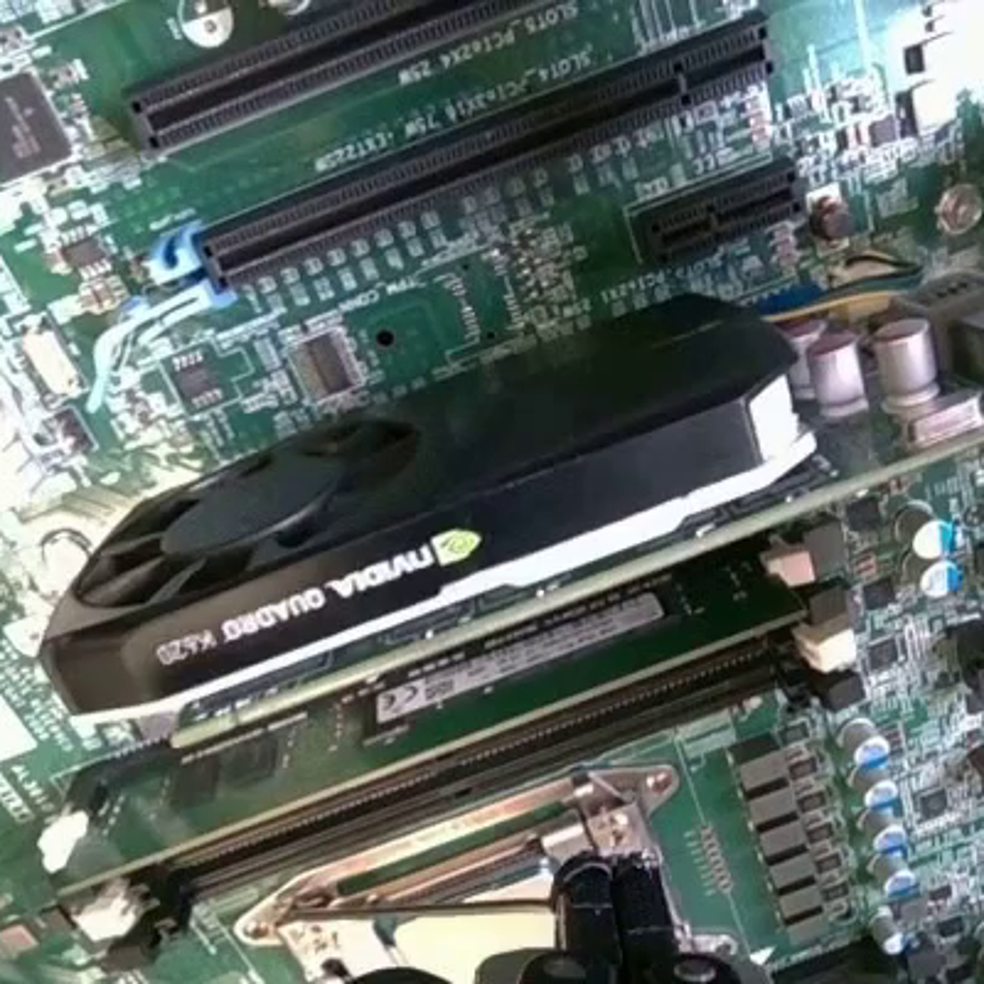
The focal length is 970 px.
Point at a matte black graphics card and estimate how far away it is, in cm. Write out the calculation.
Location: (547, 461)
Endpoints: (46, 640), (783, 378)
Size in the image = sqrt((783 - 46)^2 + (640 - 378)^2) = 782 px
Real size ≈ 8.4 cm
Depth = focal length * real size / size in the image = 970 * 8.4 / 782 = 10.4 cm
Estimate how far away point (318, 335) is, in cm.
15.8
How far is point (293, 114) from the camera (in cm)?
14.3
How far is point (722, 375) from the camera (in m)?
0.103
